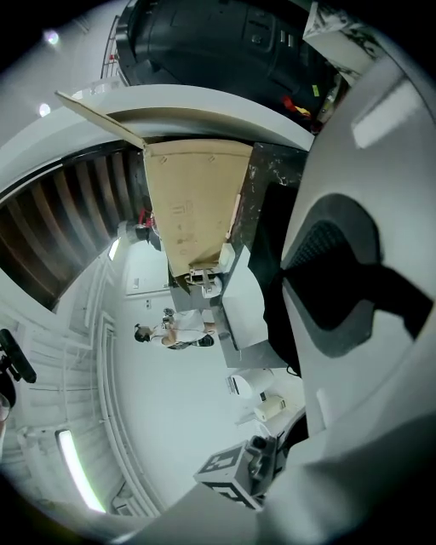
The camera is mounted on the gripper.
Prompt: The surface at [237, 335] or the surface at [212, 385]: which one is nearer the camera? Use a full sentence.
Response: Checking the surface at [237, 335] against the surface at [212, 385], the one with less depth is the surface at [237, 335].

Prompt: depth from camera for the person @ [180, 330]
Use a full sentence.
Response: The range from the camera to the person @ [180, 330] is 6.0 feet.

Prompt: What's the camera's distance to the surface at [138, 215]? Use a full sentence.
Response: The surface at [138, 215] appears at a camera distance of 6.9 feet.

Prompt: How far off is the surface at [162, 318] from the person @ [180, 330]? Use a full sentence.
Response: The person @ [180, 330] and the surface at [162, 318] are 2.7 feet apart.

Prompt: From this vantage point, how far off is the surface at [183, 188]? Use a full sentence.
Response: Measured from the camera, the surface at [183, 188] is 1.0 feet away.

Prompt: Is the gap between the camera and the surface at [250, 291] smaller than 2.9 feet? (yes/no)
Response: yes

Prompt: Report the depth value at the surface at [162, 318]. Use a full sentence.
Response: The surface at [162, 318] appears at a camera distance of 7.9 feet.

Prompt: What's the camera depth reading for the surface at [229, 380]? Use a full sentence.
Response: The camera is separated from the surface at [229, 380] by 6.1 feet.

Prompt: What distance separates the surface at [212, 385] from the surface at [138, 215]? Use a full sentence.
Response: From the surface at [212, 385] to the surface at [138, 215] it is 11.0 feet.

